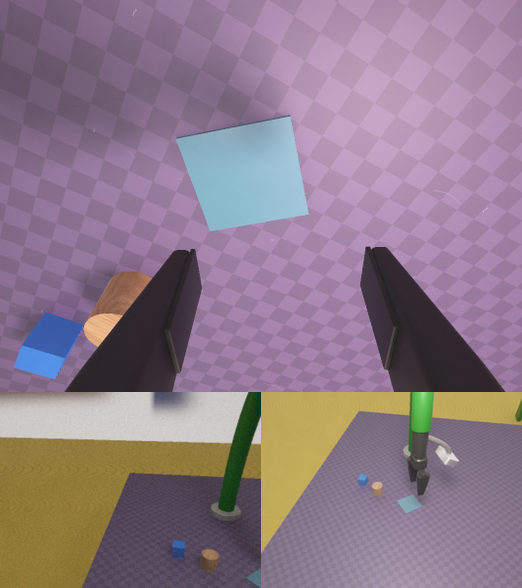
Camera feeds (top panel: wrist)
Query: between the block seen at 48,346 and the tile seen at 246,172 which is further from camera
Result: The block
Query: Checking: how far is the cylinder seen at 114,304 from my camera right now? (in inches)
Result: 8.6in
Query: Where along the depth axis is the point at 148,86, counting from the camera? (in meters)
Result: 0.179m
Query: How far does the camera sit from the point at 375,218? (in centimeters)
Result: 21.5cm
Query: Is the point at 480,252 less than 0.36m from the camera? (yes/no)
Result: Yes
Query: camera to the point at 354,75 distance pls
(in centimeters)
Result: 17.1cm
